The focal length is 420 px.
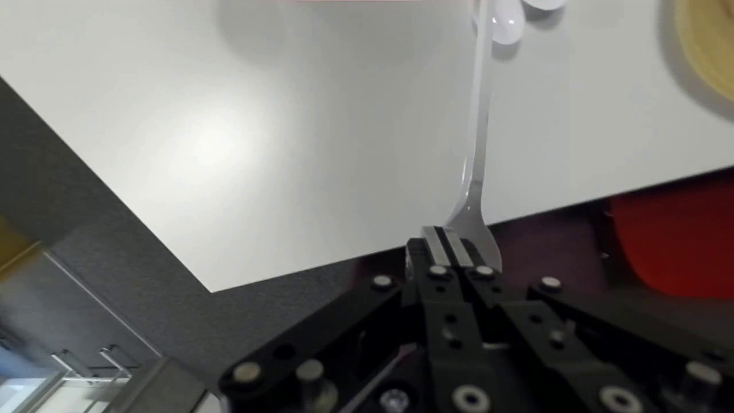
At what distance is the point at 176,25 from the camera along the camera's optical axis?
493 mm

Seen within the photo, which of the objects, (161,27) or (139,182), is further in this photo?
(139,182)

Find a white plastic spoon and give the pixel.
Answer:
[480,115]

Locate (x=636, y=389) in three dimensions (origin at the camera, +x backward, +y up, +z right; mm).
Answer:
(-79, -34, 50)

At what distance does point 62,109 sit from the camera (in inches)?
25.72

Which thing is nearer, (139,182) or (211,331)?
(139,182)

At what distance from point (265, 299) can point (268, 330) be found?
24.1 centimetres

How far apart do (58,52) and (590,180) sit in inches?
27.61

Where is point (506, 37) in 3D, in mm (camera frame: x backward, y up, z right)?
(-382, 155, 125)

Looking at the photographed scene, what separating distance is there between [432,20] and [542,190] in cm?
21.7

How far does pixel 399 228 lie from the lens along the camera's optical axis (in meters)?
0.570

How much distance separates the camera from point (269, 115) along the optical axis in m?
0.526

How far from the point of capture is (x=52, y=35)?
0.566 metres

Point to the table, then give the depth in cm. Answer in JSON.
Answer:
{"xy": [344, 171], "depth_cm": 54.2}

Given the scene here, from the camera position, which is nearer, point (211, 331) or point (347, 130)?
point (347, 130)

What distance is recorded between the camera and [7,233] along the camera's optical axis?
2235mm

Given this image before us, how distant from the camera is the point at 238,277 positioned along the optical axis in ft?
2.541

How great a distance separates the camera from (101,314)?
2533mm

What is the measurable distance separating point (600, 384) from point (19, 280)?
3.389 meters
